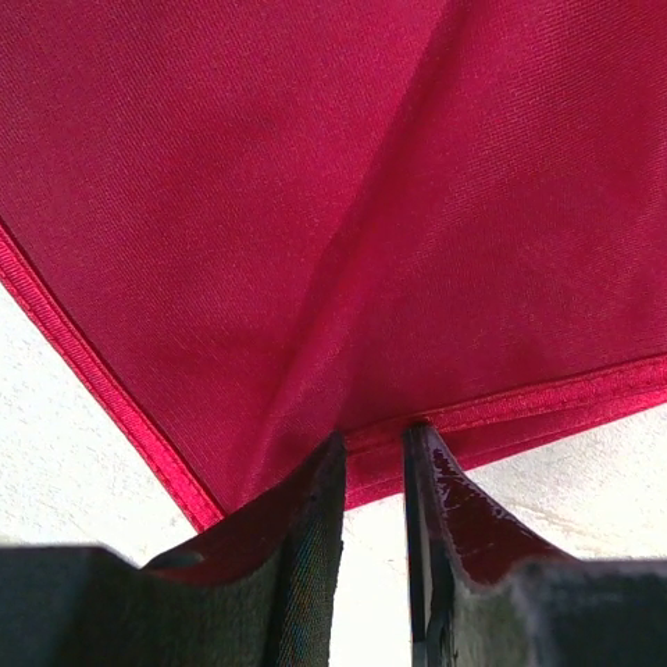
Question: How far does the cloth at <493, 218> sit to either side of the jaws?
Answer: Right 1 inch.

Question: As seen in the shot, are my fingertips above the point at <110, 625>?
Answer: Yes.

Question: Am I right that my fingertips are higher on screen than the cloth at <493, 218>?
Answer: No.

